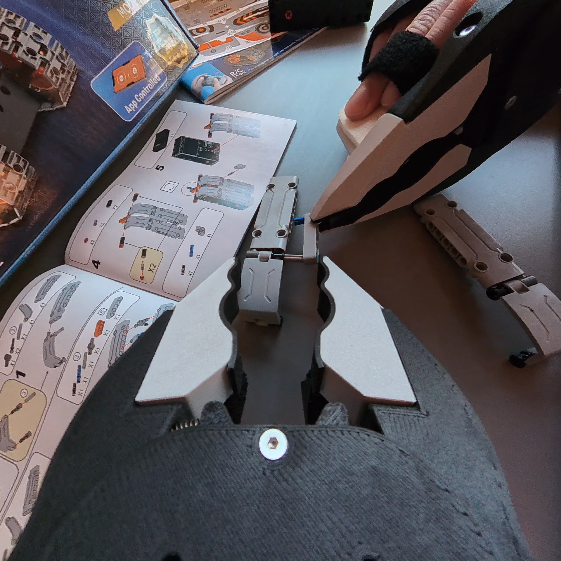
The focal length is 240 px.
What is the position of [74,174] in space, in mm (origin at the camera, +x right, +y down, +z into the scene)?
(-136, -70, 156)

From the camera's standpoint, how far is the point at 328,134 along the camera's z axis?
0.670 ft

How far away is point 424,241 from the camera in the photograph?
165mm

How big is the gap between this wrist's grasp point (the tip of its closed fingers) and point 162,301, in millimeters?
83

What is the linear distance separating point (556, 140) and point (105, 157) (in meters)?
0.341

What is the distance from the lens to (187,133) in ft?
0.701

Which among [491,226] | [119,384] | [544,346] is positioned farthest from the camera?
[491,226]

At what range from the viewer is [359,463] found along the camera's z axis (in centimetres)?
4.7

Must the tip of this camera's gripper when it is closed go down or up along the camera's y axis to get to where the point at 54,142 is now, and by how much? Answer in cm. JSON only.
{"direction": "up", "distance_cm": 7.2}

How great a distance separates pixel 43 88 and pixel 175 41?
0.104 meters

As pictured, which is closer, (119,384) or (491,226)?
(119,384)

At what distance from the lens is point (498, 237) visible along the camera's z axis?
16.2cm

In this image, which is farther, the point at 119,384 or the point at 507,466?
the point at 507,466

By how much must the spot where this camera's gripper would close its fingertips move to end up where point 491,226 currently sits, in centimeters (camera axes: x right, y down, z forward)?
(14.9, -2.4, 1.2)

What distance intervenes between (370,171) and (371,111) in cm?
3.8

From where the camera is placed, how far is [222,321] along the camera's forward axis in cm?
8.8

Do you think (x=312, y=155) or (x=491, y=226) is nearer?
(x=491, y=226)

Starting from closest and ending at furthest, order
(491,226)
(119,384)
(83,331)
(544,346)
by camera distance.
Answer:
(119,384), (544,346), (83,331), (491,226)

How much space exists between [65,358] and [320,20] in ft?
1.233

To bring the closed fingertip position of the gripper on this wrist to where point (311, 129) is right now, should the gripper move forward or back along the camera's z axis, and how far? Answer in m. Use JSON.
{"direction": "forward", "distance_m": 0.055}

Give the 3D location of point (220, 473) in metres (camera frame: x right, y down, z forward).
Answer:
(-0.012, 0.038, 0.046)

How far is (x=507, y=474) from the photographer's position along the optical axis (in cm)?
11.9

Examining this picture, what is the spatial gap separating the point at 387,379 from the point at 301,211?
14.0cm

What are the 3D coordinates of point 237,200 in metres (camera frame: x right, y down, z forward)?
(-0.033, -0.062, 0.183)

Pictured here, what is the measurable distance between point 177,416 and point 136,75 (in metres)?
0.228

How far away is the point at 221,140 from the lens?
8.19 inches

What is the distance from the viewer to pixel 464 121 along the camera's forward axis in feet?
0.434
